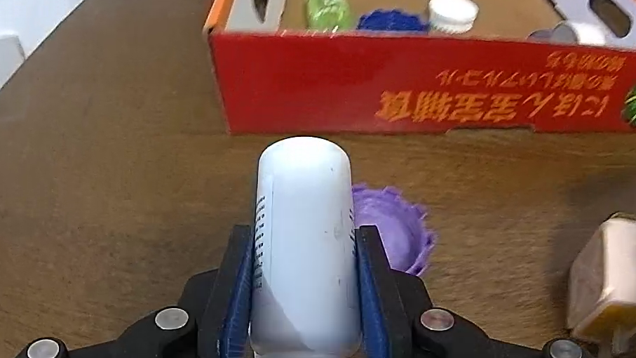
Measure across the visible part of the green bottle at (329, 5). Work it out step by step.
Actual size ≈ 3.6 cm
Endpoints: (303, 5), (350, 5)
Size in the image = 350 − 303 = 47 px
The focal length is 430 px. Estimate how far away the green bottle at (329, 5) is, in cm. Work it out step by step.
Depth = focal length × actual size / size in the image = 430 × 3.6 / 47 = 32.9 cm
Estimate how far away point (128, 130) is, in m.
0.26
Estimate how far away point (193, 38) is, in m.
0.34
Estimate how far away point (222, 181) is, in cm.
22.7
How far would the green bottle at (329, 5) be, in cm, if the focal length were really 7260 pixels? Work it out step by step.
Depth = focal length × actual size / size in the image = 7260 × 3.6 / 47 = 556.1 cm
